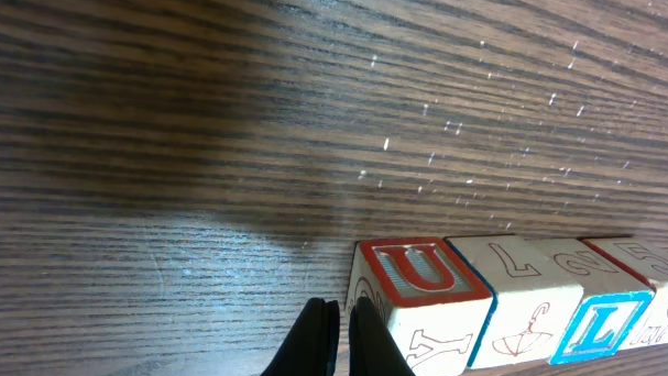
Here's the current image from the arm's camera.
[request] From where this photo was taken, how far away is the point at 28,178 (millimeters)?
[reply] 81 mm
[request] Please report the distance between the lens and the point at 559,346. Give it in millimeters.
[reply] 114 mm
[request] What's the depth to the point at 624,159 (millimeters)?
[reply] 128 mm
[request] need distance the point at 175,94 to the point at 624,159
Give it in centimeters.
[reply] 14.8 cm
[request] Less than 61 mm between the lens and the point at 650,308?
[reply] no
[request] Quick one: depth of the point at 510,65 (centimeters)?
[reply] 10.0 cm
